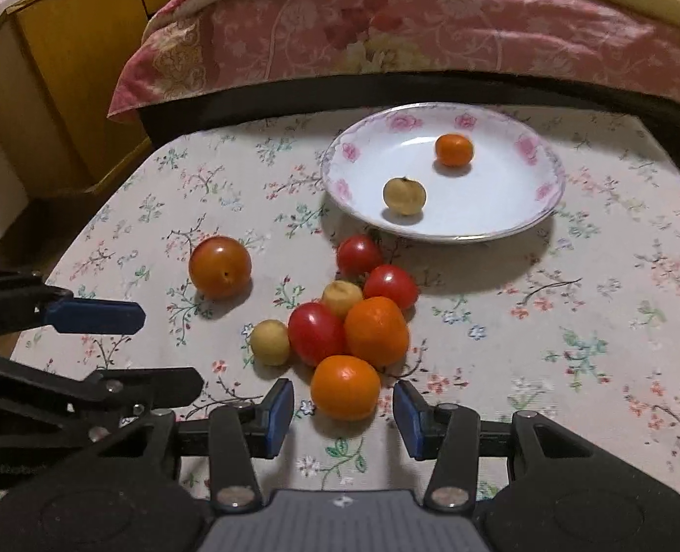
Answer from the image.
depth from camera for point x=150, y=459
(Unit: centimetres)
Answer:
5.9cm.
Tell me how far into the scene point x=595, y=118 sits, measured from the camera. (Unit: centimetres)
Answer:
27.6cm.
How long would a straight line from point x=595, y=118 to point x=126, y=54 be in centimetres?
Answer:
94.0cm.
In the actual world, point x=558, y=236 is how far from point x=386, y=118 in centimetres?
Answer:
18.1cm.
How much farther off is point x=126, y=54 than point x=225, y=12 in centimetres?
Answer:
31.7cm.
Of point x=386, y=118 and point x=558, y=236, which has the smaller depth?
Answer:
Point x=558, y=236.
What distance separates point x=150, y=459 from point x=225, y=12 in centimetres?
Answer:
45.5cm.
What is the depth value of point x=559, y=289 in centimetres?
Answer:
20.2cm.
